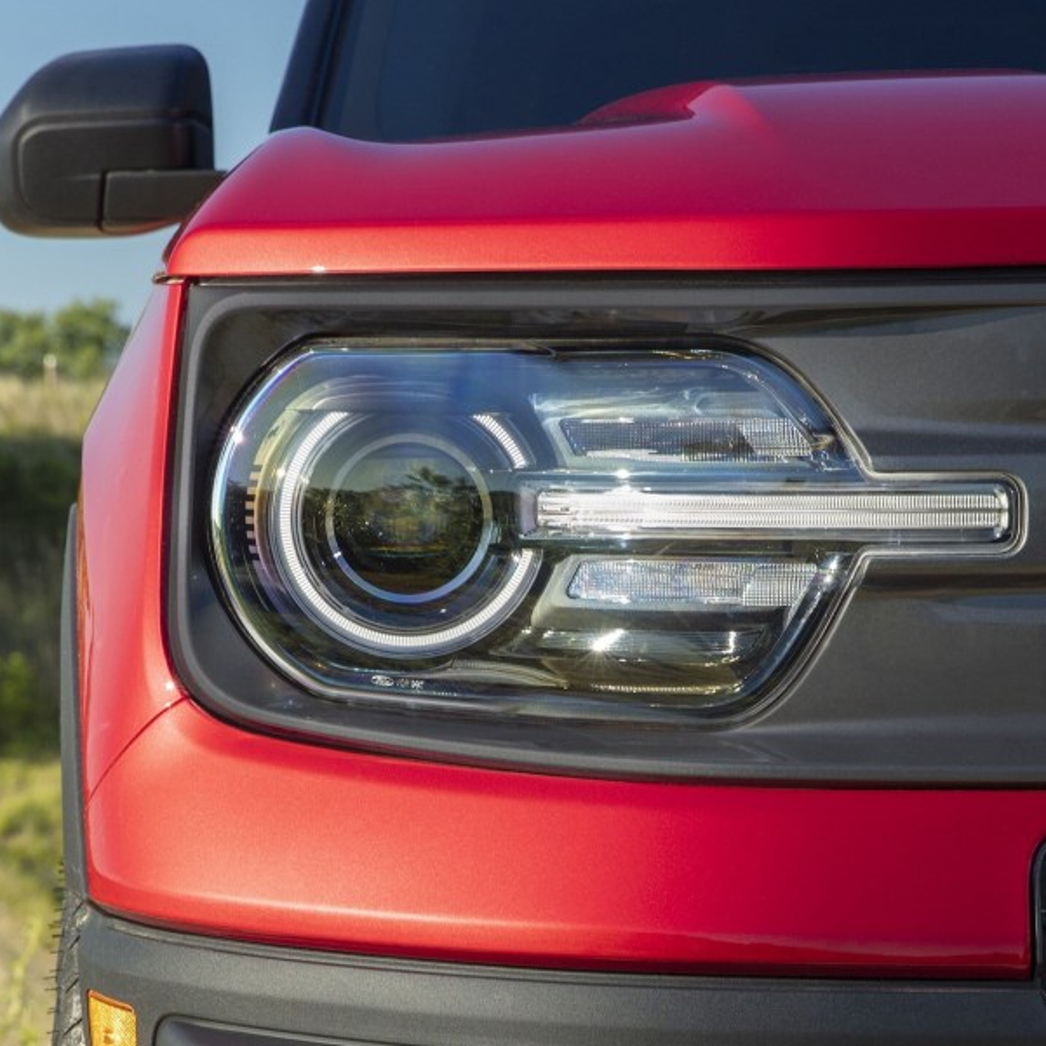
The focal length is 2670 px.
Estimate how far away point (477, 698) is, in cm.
148.4
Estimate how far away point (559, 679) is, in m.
1.488
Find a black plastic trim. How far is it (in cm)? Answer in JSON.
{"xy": [72, 721], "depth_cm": 164.1}
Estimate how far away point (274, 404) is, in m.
1.512
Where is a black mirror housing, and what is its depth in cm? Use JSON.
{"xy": [105, 143], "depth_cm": 208.1}
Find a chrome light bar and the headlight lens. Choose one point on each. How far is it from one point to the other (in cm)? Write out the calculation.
Chrome light bar: pixel (780, 514), depth ≈ 146.5 cm
Headlight lens: pixel (552, 524), depth ≈ 147.9 cm
Difference in the image plane ≈ 12.5 cm
Depth difference = 147.9 - 146.5 = 1.4 cm
Straight-line distance = √(difference in the image plane² + depth difference²) = √(12.5² + 1.4²) = 12.6 cm
